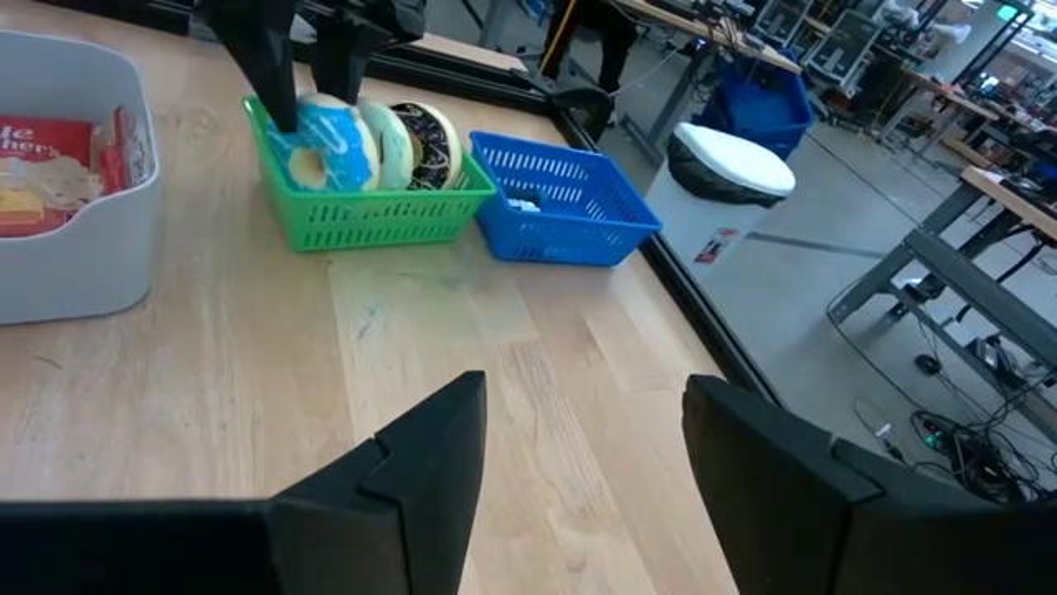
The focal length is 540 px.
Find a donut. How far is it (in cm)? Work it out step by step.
Pixel: (327, 154)
Opposite edges: (270, 142), (374, 142)
Apparent size = 374 - 270 = 104 px
Real size ≈ 6.8 cm
Distance from the camera = focal length × real size / apparent size = 540 × 6.8 / 104 = 35.3 cm
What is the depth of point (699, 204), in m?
1.664
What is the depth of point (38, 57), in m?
0.283
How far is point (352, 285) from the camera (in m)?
0.354
